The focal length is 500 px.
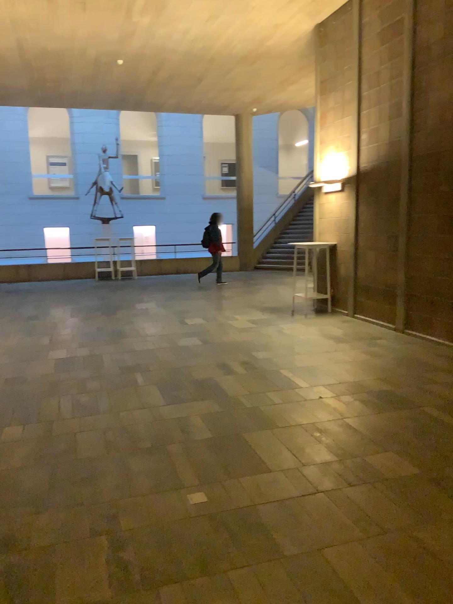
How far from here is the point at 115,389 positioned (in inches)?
182

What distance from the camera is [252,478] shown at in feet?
9.85

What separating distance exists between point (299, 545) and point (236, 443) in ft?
3.76

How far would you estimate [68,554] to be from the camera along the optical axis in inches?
92.4

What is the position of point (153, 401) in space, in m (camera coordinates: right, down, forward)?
(-0.62, 0.92, 4.33)

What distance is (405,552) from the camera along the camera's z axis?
2312 mm

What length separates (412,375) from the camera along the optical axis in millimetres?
4816

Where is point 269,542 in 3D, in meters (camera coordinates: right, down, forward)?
(0.21, 1.19, 2.40)

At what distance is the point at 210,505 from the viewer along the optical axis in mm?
2730

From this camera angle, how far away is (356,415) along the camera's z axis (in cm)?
392

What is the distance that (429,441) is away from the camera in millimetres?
3424

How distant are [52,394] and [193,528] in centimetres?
243

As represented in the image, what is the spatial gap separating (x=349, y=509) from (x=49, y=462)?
6.23 feet

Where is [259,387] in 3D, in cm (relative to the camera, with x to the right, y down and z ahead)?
(32, 85, 466)

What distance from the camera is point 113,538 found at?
8.10 feet

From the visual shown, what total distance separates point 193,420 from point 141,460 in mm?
725
